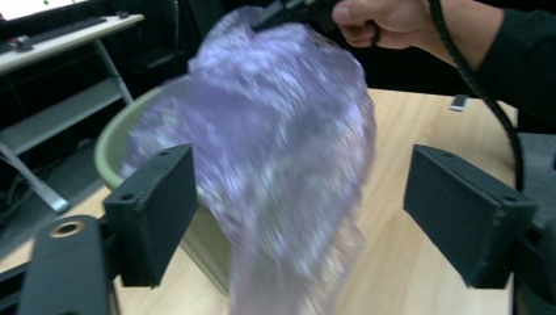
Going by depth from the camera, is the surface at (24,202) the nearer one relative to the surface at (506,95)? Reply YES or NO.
NO

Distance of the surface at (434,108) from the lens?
1.8 ft

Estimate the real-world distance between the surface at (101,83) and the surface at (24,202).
2.8 ft

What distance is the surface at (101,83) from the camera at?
6.3 ft

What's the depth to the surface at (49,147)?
6.0 ft

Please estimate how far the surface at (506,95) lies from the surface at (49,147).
7.5 ft

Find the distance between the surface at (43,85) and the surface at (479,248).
7.3 ft

